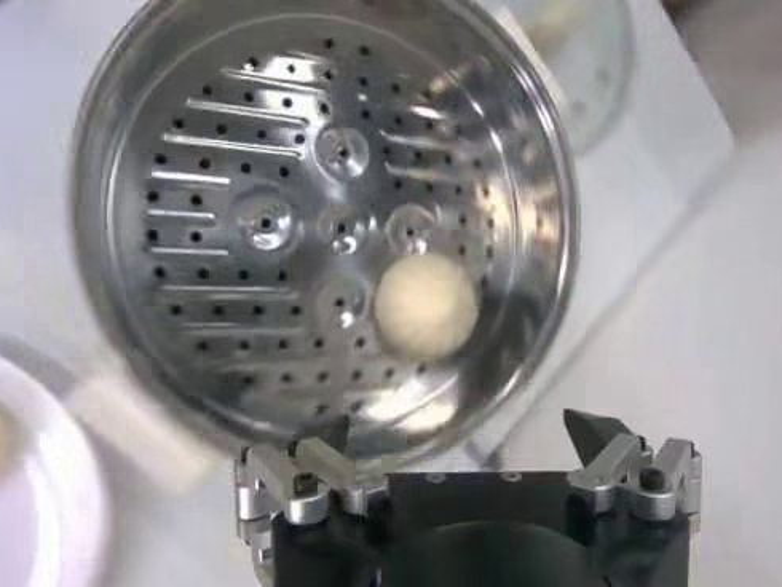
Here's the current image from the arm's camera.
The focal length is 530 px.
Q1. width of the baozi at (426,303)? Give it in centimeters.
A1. 7.6

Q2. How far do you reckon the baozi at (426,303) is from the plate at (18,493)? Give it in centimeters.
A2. 35.8

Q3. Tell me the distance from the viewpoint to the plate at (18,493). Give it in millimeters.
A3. 409

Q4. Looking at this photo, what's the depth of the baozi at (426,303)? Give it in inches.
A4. 14.1

